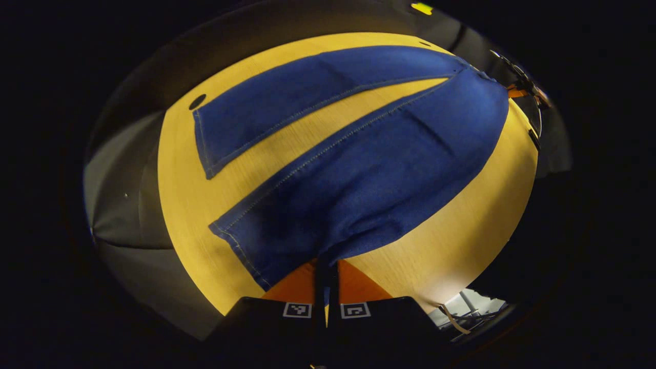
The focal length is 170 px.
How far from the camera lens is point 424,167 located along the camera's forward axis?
0.564ft

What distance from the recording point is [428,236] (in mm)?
156

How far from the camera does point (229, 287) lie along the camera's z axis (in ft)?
0.52

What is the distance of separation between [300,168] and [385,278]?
0.17m

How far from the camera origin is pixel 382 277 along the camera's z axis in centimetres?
15.2

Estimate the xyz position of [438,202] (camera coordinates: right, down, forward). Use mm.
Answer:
(131, 19, 161)

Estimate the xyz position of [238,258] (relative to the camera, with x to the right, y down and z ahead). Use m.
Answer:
(-0.110, 0.098, 0.163)

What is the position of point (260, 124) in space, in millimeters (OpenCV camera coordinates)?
(-92, -100, 194)

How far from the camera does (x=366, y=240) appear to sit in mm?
156

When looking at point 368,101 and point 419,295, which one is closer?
point 419,295

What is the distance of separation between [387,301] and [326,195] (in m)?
0.13

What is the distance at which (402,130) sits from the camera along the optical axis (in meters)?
0.18

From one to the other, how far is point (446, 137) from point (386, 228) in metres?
0.17

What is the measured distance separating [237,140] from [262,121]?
0.151 feet

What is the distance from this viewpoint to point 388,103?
0.20 metres

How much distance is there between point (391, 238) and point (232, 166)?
0.708ft

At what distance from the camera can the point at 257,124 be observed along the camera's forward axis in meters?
0.20

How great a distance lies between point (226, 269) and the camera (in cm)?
16.3

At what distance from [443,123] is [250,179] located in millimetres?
285
